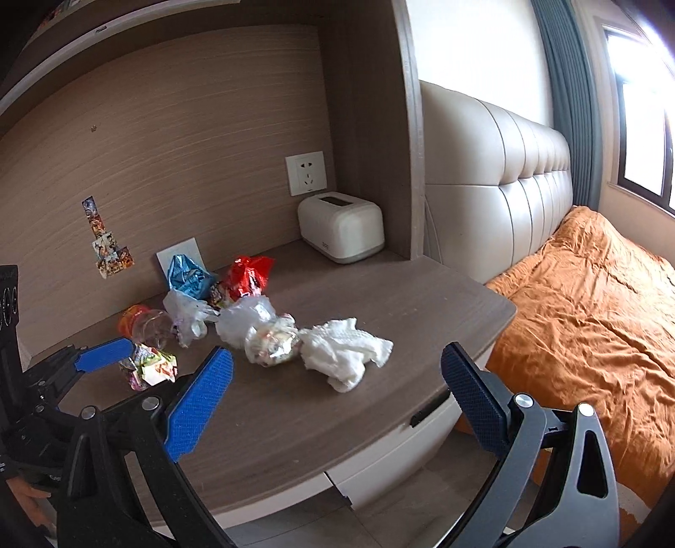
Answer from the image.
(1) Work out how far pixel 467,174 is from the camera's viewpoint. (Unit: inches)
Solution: 21.0
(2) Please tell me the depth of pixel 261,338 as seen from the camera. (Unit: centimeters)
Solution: 26.3
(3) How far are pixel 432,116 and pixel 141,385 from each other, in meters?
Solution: 0.716
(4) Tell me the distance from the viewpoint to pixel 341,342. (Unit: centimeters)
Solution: 24.4
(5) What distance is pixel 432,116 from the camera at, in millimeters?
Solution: 487
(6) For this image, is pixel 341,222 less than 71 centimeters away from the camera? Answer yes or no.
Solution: yes
